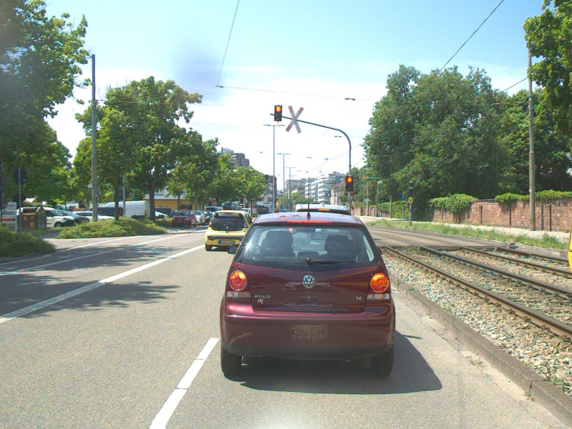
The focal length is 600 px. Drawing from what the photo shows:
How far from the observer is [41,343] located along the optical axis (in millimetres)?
6814

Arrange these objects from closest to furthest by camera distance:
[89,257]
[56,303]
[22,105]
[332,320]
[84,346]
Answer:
[332,320] → [84,346] → [56,303] → [89,257] → [22,105]

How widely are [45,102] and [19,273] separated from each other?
10125 millimetres

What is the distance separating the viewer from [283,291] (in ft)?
17.0

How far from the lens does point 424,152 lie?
69225 mm

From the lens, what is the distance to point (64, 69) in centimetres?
2350

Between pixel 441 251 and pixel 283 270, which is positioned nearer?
pixel 283 270

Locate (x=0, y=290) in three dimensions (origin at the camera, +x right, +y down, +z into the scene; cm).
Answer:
(-534, 136, 1150)

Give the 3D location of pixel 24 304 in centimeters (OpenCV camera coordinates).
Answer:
(-404, 132, 946)

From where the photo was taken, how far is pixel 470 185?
69.4m

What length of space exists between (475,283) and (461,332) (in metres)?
5.73

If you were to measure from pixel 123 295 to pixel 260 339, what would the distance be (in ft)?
20.2

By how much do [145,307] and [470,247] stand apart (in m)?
16.3

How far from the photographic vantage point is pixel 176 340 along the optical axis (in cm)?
695

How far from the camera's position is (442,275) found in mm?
14253

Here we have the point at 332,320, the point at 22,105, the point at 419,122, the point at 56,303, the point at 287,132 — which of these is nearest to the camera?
the point at 332,320

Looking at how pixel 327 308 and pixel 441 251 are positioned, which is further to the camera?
pixel 441 251

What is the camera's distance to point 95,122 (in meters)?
38.3

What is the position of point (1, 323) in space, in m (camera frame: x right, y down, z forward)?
(-3.69, 1.35, 7.98)

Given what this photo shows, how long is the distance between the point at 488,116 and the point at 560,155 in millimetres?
65437

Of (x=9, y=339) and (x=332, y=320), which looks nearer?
(x=332, y=320)

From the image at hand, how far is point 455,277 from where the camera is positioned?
1305 centimetres

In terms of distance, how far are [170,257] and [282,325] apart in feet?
45.8
